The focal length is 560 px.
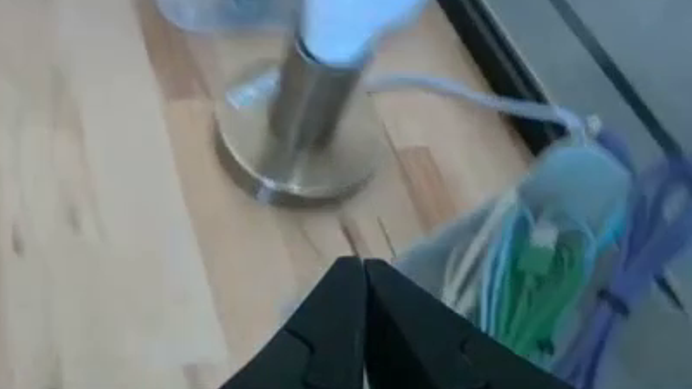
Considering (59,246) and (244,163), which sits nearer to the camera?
(59,246)

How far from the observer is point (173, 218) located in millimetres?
282

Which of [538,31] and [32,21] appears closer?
[32,21]

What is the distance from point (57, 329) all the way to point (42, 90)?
13.6 centimetres

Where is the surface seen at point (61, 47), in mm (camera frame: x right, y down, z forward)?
(-165, -85, 316)

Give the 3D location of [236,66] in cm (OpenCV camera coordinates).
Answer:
(-6.8, -7.9, 34.6)

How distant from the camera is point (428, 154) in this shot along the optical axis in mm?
353

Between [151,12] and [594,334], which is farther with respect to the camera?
[151,12]

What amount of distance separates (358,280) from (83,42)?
29.5 cm

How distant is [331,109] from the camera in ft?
0.94

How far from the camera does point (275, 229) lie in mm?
296

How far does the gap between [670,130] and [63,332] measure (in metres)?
1.95

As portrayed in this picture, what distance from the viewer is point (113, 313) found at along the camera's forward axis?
0.821 ft

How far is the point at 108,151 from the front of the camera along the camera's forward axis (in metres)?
0.29

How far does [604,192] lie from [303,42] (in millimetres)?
160

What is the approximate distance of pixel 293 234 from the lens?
29.8 cm

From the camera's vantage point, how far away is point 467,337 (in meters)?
0.07

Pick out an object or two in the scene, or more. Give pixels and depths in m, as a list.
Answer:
- lamp (334, 61): 0.260 m
